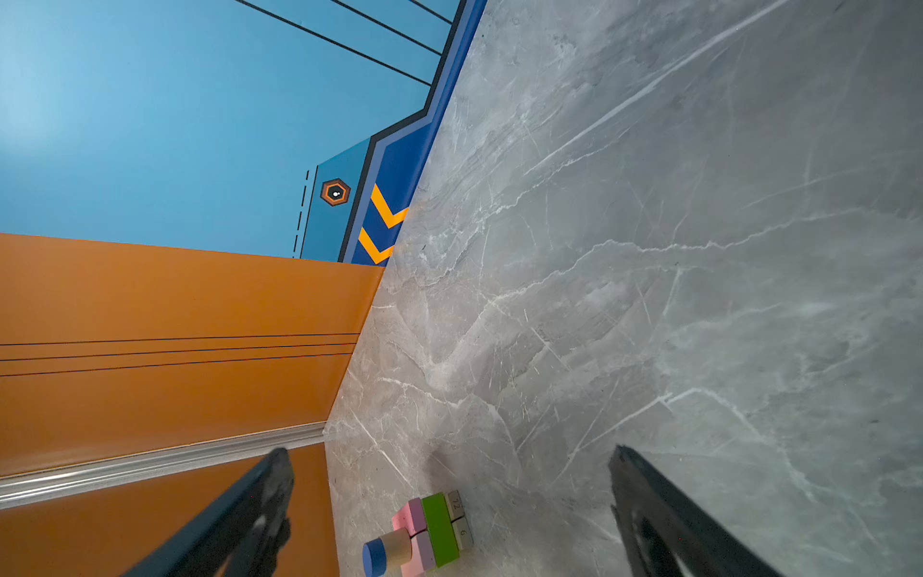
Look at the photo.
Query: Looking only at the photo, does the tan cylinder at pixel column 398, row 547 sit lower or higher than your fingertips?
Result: lower
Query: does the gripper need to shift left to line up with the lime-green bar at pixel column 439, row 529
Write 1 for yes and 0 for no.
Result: 1
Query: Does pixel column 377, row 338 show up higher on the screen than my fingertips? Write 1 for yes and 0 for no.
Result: 1
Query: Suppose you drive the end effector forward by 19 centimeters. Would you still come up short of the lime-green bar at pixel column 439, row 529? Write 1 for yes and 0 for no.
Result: 0
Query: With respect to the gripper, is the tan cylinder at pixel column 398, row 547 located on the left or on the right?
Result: left
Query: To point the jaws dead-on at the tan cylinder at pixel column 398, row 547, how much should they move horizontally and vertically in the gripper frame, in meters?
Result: left 0.054 / down 0.302
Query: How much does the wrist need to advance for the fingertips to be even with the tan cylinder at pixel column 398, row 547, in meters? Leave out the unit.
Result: 0.125
